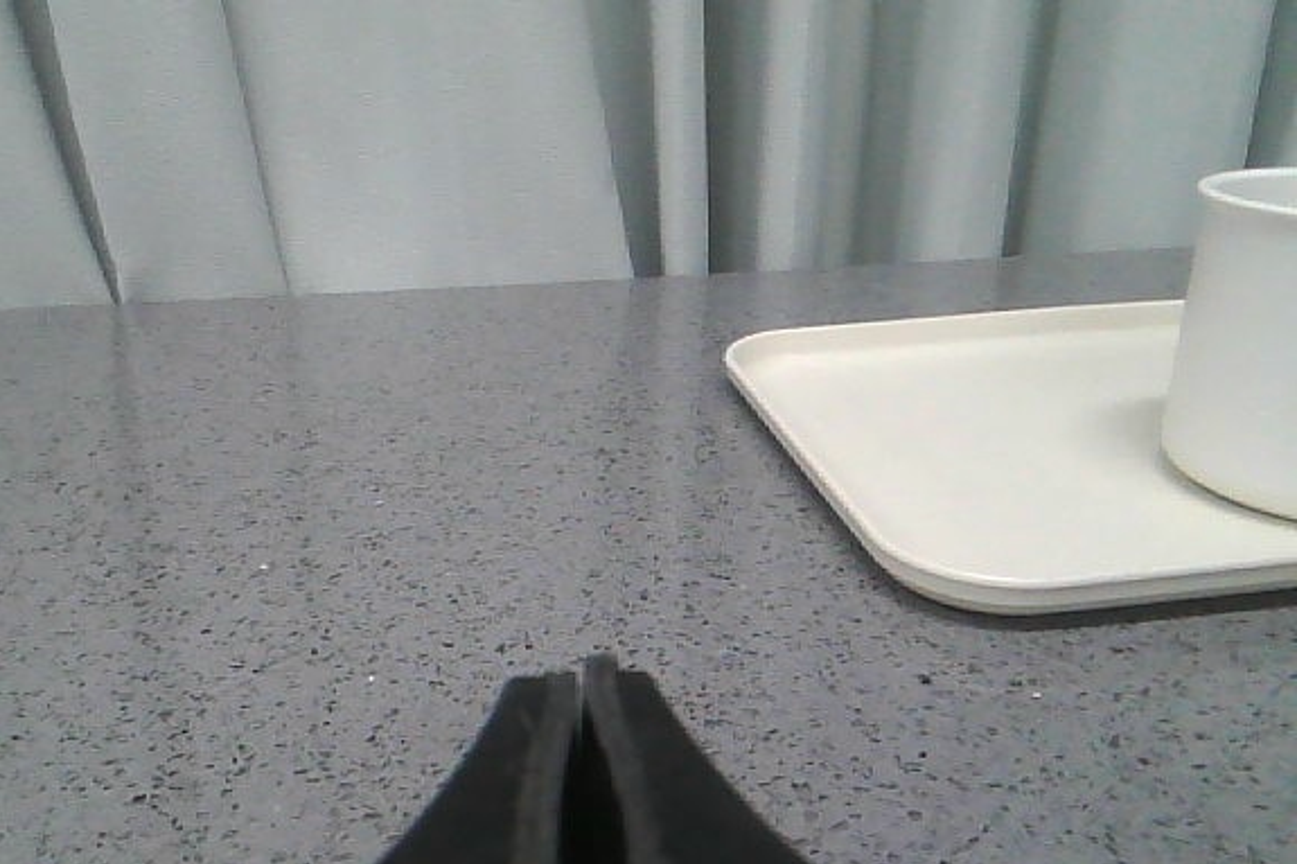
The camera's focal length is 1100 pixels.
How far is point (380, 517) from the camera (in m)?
0.347
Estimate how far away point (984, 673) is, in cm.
26.1
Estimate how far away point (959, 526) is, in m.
0.327
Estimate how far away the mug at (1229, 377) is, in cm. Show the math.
Actual size ≈ 9.9 cm
Opposite edges: (1229, 172), (1229, 499)
Size in the image = 499 - 172 = 327 px
Distance from the camera = focal length × actual size / size in the image = 1100 × 9.9 / 327 = 33.3 cm
